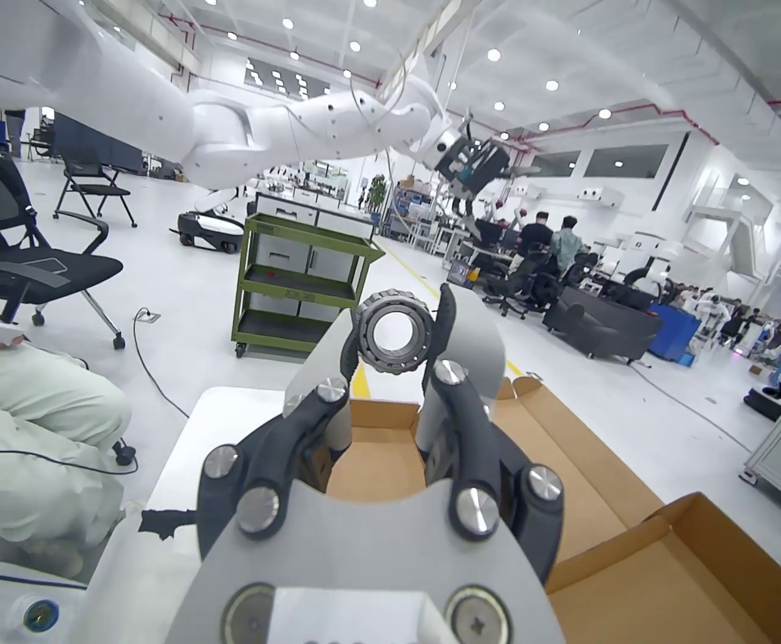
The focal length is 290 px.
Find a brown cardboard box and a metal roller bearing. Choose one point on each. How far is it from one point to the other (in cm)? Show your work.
Brown cardboard box: at (655, 564), depth ≈ 26.4 cm
Metal roller bearing: at (407, 361), depth ≈ 12.7 cm
Offset across the image ≈ 36.8 cm
Depth offset = 26.4 − 12.7 = 13.7 cm
Distance = √(offset across the image² + depth offset²) = √(36.8² + 13.7²) = 39.3 cm
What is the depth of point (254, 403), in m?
0.567
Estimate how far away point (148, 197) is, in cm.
384.7
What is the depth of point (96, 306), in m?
1.293
